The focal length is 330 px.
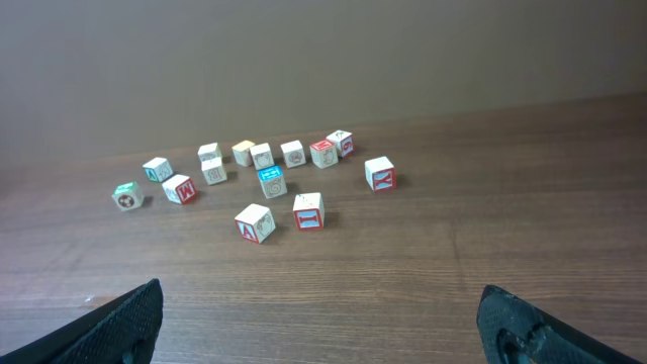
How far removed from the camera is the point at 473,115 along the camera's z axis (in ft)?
1.785

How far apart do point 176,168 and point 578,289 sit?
1.869 ft

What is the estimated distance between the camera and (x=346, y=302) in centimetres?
28.3

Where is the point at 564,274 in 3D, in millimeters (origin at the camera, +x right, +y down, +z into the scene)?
(202, 77, 268)

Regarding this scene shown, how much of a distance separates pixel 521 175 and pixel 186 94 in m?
0.552

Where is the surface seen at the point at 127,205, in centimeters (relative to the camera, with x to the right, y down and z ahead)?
(-28.8, 3.7, 48.7)

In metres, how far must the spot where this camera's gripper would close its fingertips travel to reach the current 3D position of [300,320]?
0.201

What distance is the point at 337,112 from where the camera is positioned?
590 millimetres

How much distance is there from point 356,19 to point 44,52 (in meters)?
0.556

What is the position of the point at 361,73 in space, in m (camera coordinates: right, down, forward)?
(0.069, -0.180, 0.548)

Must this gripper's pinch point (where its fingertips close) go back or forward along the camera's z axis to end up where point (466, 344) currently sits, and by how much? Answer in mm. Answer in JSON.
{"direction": "forward", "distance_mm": 140}

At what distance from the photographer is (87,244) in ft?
1.405

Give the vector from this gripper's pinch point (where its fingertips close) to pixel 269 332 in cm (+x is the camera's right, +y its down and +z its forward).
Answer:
(-4.2, 9.1, 17.7)

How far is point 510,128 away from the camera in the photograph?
486 mm

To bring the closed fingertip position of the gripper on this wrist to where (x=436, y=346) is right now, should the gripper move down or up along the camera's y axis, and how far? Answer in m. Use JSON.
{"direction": "down", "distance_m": 0.086}

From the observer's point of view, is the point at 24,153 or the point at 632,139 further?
the point at 24,153

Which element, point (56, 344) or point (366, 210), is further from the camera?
point (366, 210)

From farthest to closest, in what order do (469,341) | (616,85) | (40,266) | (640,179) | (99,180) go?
1. (99,180)
2. (616,85)
3. (40,266)
4. (640,179)
5. (469,341)

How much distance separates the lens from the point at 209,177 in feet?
1.628

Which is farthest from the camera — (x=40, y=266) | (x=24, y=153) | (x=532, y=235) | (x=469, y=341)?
(x=24, y=153)

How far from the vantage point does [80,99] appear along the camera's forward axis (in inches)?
24.68

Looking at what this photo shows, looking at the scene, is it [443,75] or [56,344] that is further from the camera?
[443,75]

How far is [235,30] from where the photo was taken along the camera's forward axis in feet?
1.744

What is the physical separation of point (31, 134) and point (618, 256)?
38.04 inches

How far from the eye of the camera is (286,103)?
1.941 feet

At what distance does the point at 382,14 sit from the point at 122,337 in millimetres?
529
